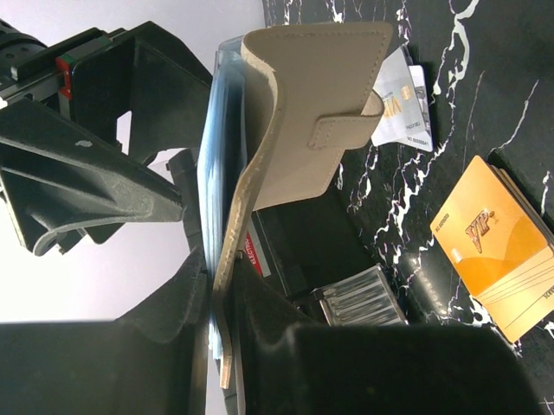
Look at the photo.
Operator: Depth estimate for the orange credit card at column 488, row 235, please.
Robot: That's 20.3 cm.
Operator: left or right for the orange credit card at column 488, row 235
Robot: For the orange credit card at column 488, row 235, it's right.
